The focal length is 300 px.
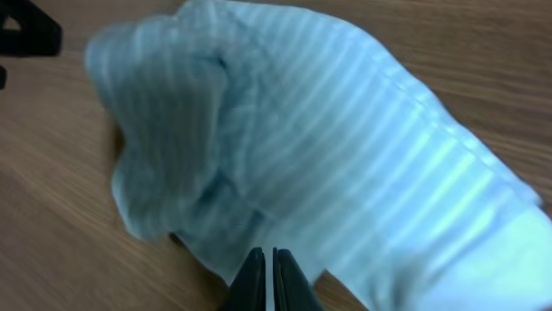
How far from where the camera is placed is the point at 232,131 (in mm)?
168

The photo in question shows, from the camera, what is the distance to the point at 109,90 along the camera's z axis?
156 mm

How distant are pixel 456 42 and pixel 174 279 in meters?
0.210

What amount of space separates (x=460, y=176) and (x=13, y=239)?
0.361 metres

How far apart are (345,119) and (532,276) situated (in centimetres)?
10.1

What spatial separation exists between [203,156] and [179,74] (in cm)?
4.5

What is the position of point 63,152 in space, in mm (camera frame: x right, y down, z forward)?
(-187, -2, 257)

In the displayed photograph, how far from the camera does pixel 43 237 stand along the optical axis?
0.252 m

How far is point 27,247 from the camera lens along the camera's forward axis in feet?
0.854

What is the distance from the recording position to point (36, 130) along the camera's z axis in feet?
0.919

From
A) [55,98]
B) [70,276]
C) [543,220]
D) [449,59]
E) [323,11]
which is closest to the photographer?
[543,220]

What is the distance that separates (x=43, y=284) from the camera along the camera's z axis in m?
0.244

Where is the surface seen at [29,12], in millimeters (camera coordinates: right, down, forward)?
(-107, -62, 126)

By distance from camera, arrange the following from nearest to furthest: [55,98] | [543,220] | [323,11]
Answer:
[543,220], [323,11], [55,98]

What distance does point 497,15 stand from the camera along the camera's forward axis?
0.442 feet

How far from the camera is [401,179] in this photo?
141mm

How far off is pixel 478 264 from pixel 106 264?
0.234 metres

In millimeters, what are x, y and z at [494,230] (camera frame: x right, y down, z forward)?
(91, 31, 122)

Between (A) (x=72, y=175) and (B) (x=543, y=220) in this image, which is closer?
(B) (x=543, y=220)

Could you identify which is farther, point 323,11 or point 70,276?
point 70,276

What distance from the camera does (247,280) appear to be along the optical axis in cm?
7.0

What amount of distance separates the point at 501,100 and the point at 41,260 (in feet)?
1.130

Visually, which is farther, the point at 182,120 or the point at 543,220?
the point at 182,120
